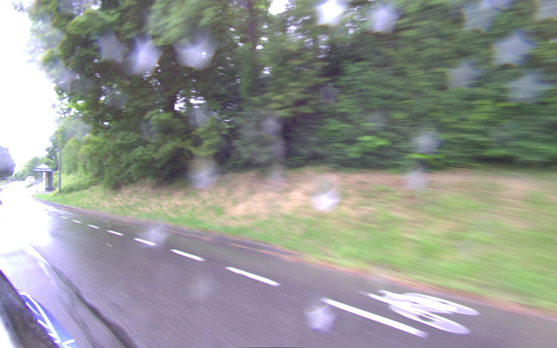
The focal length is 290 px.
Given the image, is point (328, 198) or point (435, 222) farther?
point (328, 198)

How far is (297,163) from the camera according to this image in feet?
30.7

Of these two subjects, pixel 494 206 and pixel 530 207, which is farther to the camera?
pixel 494 206

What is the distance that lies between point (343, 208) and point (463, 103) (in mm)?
3396

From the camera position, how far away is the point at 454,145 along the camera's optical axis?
6.47 meters

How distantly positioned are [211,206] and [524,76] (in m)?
8.64

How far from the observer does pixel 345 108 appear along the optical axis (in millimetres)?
7848

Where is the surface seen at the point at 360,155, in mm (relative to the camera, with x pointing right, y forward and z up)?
(2287, 7702, 454)

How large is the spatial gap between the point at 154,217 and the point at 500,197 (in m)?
9.87

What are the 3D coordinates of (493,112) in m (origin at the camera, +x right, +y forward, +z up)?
(4.48, 5.91, 1.21)

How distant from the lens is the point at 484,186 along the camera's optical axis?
5.81 meters

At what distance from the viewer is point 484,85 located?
602cm

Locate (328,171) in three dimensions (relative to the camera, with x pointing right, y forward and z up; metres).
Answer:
(1.62, 8.62, 0.04)

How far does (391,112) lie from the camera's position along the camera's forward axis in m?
7.37

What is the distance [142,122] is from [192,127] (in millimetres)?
2171

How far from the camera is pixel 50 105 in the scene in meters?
19.1

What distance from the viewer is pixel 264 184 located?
382 inches

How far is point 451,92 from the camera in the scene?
6.34 meters

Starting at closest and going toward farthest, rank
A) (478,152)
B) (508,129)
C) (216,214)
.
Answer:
(508,129)
(478,152)
(216,214)

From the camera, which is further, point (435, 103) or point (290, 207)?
point (290, 207)

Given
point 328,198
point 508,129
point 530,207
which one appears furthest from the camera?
point 328,198

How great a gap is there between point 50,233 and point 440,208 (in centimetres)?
1014

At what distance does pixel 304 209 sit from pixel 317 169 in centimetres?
185
